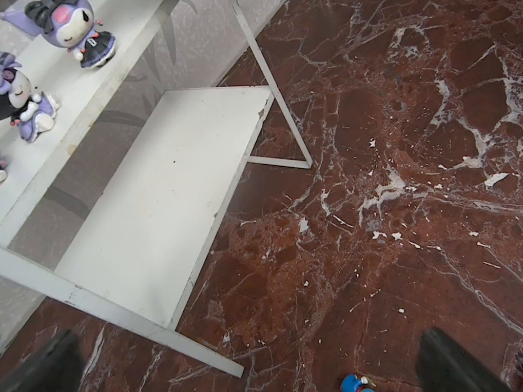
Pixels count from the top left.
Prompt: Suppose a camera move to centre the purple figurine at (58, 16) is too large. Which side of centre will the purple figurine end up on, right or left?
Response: right

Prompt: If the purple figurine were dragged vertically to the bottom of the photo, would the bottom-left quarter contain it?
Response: yes

